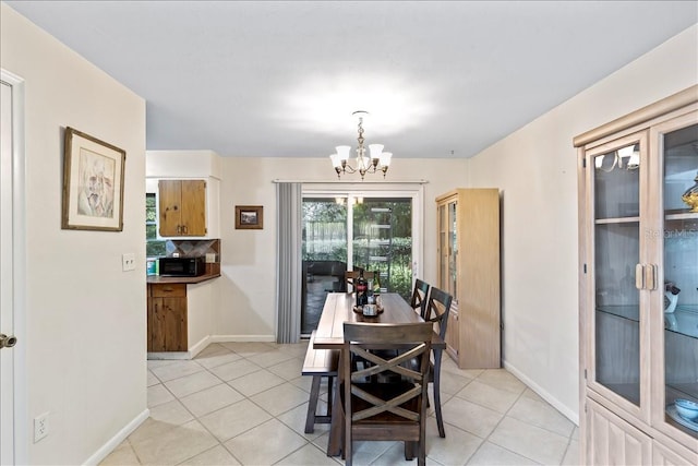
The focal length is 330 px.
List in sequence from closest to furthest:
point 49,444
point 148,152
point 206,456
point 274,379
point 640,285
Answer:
point 640,285 < point 49,444 < point 206,456 < point 274,379 < point 148,152

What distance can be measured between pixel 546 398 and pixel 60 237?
12.0 feet

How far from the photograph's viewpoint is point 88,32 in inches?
67.7

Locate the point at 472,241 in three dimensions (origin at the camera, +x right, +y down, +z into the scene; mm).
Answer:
(1317, 93, 3561)

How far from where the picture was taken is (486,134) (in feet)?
11.3

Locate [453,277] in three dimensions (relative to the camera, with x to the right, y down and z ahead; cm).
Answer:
(121, 52, 388)

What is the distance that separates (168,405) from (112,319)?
1.04 metres

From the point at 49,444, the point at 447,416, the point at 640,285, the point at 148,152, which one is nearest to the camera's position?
the point at 640,285

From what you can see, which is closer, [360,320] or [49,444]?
[49,444]

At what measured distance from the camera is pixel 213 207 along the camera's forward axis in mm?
4258

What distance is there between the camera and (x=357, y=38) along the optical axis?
175cm

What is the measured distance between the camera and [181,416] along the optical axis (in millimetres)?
2607

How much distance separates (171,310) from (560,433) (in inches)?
151

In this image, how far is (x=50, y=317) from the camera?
174 cm

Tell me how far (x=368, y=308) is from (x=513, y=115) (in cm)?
206

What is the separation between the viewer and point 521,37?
5.72 feet

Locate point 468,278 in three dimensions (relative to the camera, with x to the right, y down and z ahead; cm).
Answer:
(127, 49, 357)

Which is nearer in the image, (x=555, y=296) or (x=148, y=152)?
(x=555, y=296)

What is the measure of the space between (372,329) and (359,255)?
9.58 ft

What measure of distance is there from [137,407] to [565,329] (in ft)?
10.8

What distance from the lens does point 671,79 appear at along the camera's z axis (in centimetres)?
178

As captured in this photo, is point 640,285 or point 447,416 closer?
point 640,285

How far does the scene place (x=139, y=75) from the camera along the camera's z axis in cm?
218
